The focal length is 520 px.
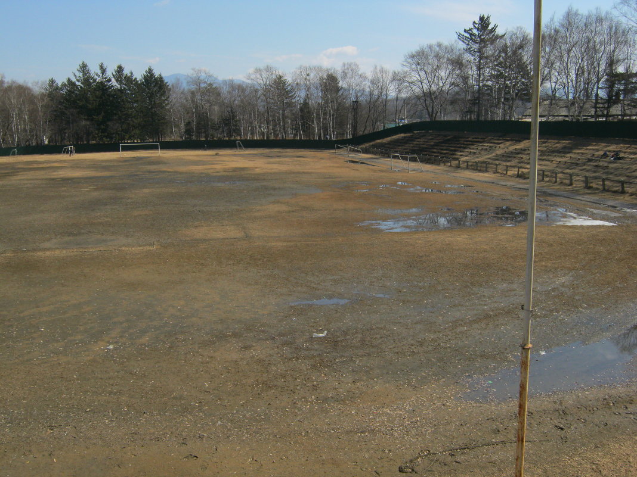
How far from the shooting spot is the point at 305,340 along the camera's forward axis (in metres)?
11.2

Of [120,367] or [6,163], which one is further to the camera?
[6,163]

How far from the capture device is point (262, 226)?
2384 centimetres

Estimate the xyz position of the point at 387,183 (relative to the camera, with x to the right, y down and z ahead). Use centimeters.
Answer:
(544, -433, 4106)

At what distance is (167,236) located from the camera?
21781 mm

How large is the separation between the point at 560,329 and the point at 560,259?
21.1 feet

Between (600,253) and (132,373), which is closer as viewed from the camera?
(132,373)

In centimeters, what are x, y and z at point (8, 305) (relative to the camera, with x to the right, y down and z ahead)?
(-802, 173, 1345)

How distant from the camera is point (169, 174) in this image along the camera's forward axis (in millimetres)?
50531

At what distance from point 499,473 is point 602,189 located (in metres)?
33.8

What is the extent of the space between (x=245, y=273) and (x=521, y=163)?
41.0 m

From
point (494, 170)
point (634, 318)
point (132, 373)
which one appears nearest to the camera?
point (132, 373)

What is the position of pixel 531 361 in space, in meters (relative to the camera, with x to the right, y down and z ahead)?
(4.13, 2.40, 10.12)

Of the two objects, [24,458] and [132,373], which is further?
[132,373]

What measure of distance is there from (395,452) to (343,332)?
4.54 meters

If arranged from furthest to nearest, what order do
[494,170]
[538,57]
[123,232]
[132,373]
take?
1. [494,170]
2. [123,232]
3. [132,373]
4. [538,57]

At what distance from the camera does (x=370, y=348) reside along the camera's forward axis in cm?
1075

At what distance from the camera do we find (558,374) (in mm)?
9578

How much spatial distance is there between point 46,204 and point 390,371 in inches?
1114

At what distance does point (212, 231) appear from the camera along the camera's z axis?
22.6 meters

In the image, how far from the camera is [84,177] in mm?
48031

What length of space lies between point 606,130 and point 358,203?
29231 mm

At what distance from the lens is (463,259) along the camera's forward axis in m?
17.6
